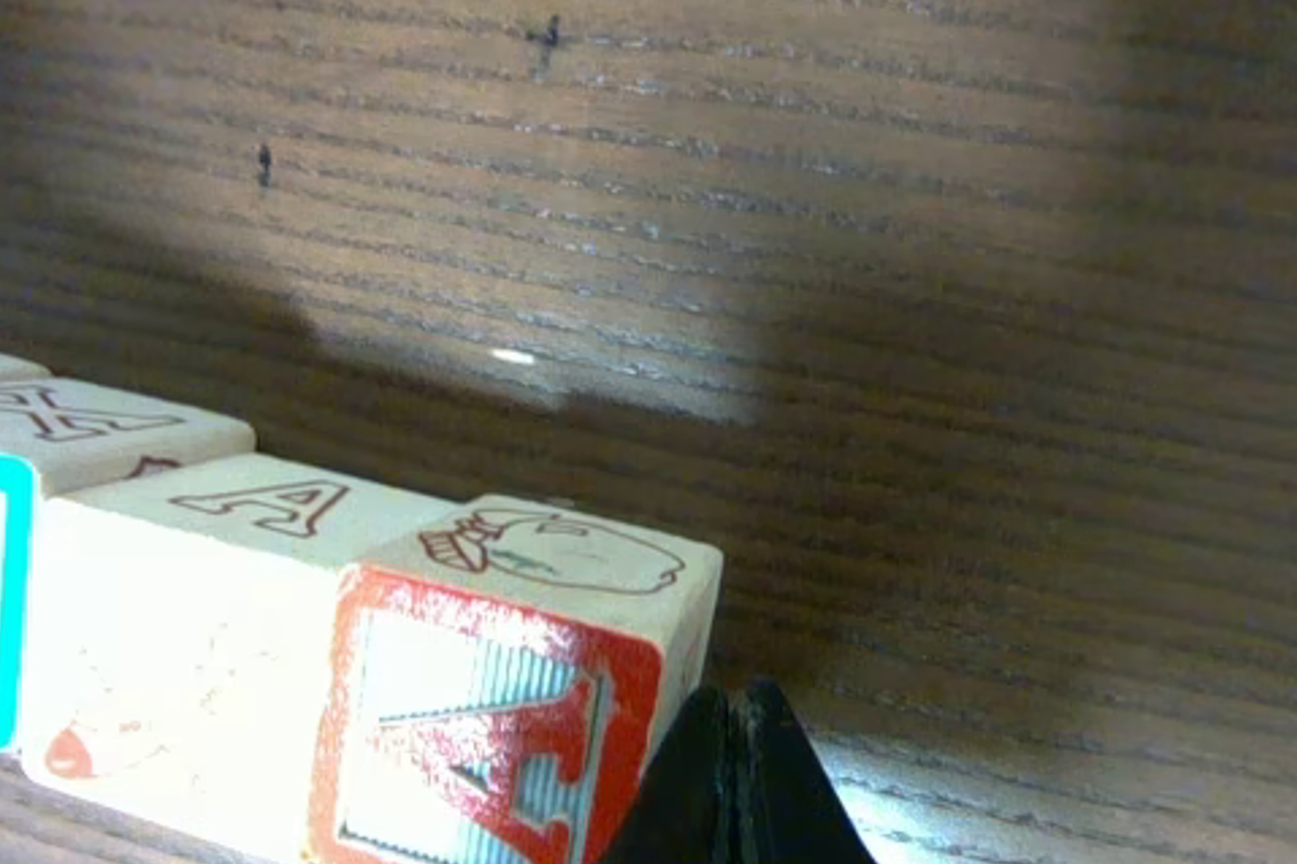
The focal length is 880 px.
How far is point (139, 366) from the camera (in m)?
0.11
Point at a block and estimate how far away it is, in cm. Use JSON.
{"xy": [523, 618], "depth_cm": 7.4}
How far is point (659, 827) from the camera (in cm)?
6.4
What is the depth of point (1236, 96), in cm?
8.6
